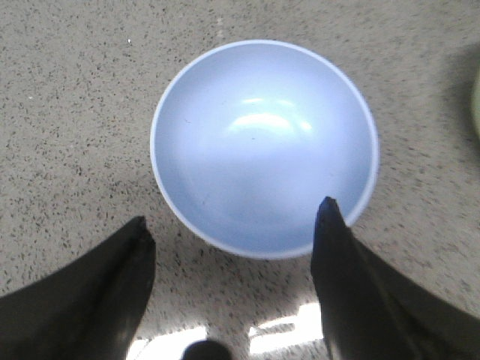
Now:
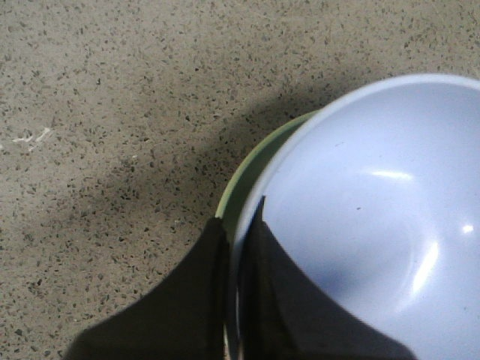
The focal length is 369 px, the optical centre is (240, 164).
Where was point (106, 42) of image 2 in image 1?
out of view
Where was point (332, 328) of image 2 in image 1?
on the gripper
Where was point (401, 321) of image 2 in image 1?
out of view
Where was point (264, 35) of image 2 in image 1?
out of view
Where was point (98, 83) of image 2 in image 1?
out of view
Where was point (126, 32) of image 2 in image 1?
out of view
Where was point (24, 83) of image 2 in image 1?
out of view
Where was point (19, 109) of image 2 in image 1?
out of view
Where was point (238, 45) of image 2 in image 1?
out of view
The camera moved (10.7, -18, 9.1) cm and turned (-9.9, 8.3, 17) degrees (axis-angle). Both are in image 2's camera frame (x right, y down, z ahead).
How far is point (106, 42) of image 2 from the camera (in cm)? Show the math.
Match in image 1: out of view, so can't triangulate
Depth ≈ 20.7 cm
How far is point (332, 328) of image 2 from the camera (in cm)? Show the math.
Match in image 1: it moves with the camera, so can't triangulate
Depth ≈ 6.5 cm
